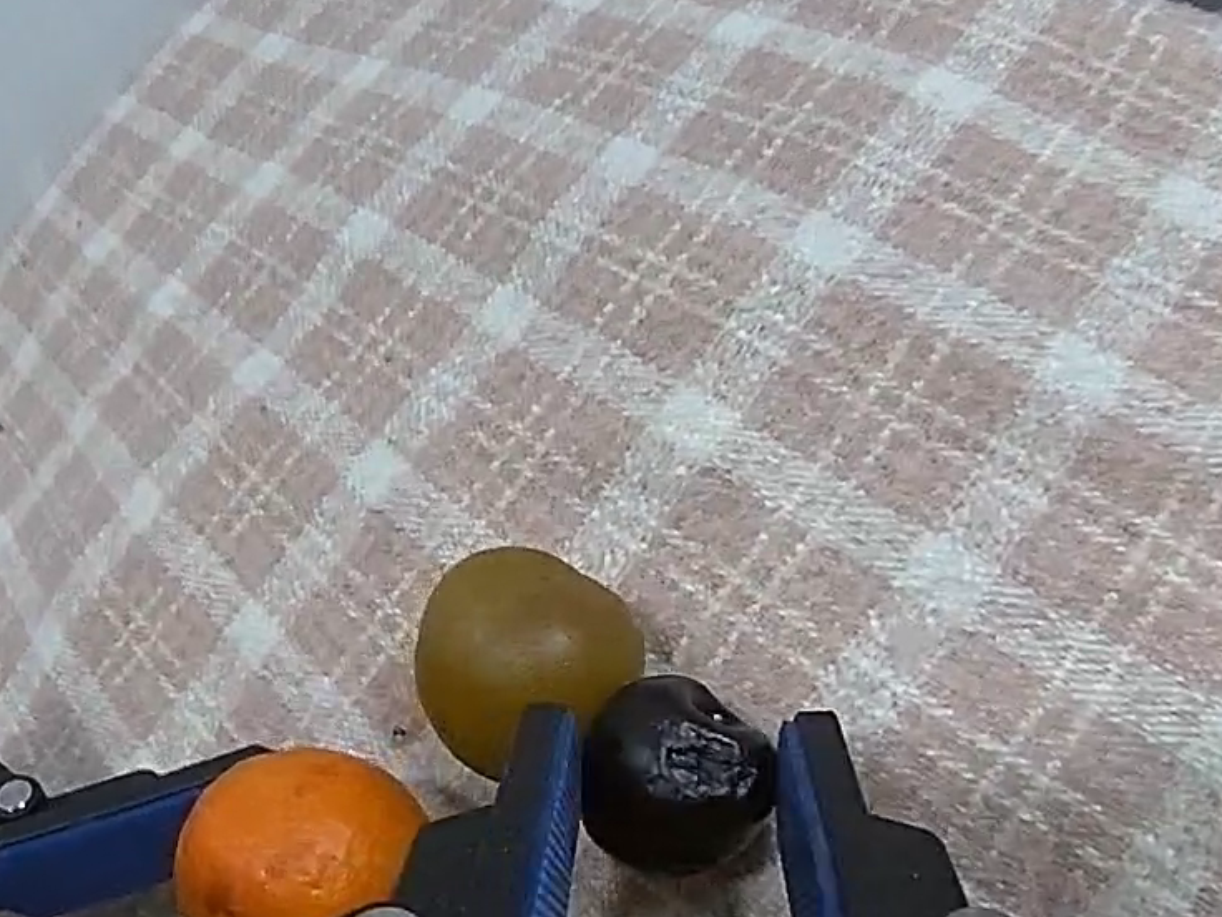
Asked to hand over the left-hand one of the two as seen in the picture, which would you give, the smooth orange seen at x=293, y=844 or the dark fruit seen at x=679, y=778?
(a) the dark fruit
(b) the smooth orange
(b) the smooth orange
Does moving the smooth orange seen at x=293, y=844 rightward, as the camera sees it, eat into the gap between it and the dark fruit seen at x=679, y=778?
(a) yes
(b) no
(a) yes
